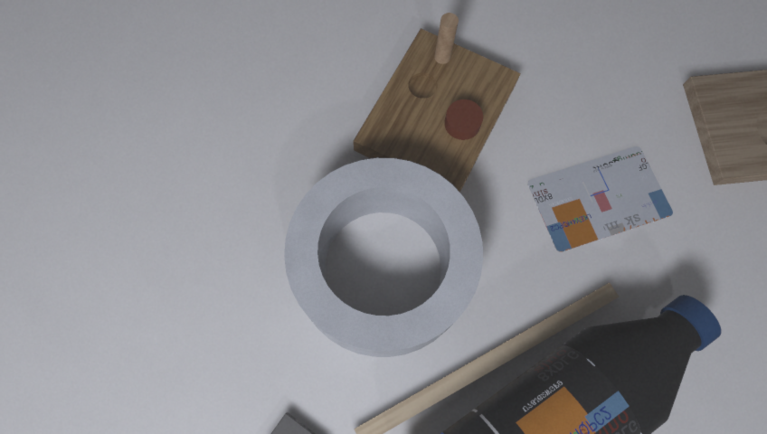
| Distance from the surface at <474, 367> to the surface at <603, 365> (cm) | 7.9 centimeters |
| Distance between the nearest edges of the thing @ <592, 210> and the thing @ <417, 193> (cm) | 5.6 centimeters |
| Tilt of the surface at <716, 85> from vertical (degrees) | 90° |
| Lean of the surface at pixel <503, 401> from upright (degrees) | 28° |
